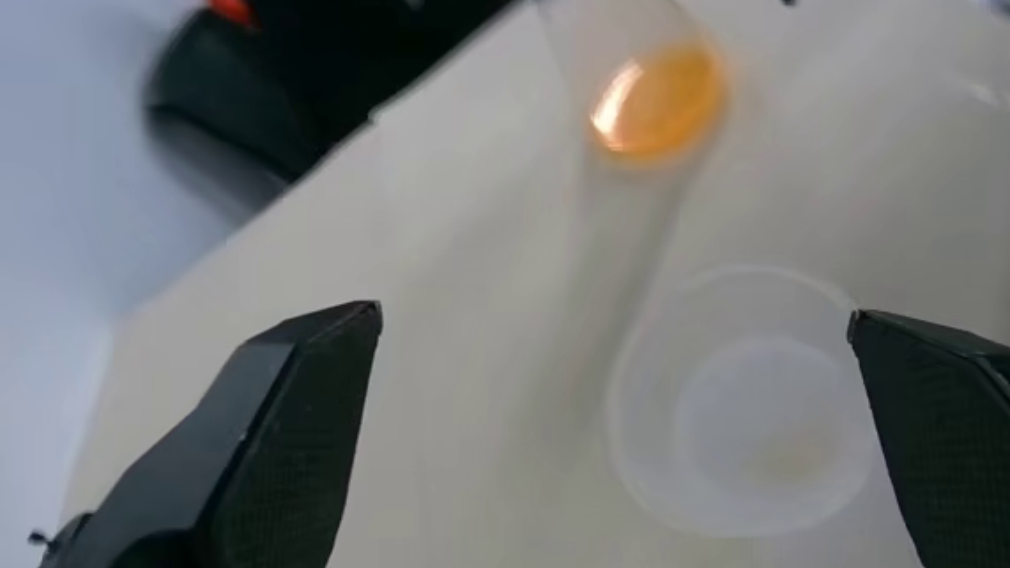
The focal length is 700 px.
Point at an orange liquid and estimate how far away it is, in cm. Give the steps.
Position in the image: (655, 103)
Edges: (595, 130), (722, 81)
Size in the image = sqrt((722 - 595)^2 + (130 - 81)^2) = 136 px
Physical size ≈ 9.1 cm
Depth = focal length * physical size / size in the image = 700 * 9.1 / 136 = 46.8 cm
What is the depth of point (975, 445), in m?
0.072
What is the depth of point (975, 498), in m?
0.073
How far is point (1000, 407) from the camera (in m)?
0.069
